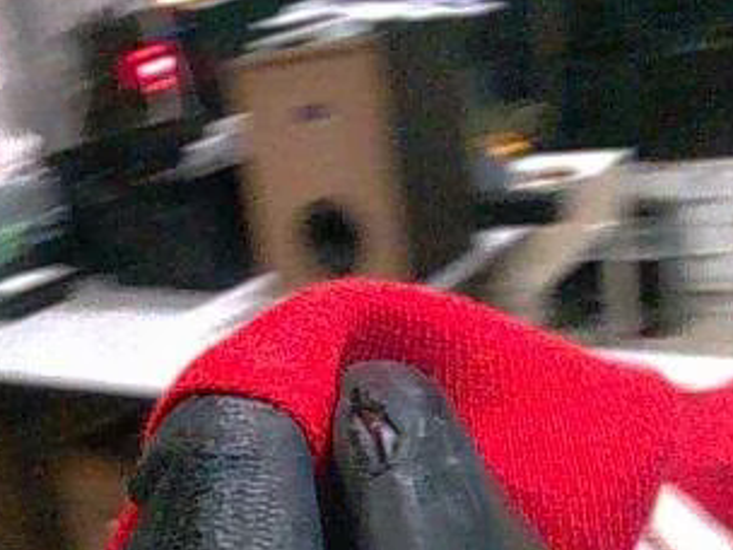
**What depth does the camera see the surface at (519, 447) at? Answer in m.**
0.110 metres.

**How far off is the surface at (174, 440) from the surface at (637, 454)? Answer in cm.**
5.7 centimetres.

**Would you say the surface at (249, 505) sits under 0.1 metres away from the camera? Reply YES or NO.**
YES.

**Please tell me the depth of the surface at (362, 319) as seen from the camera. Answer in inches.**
4.3 inches.

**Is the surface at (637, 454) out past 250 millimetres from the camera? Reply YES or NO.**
NO.

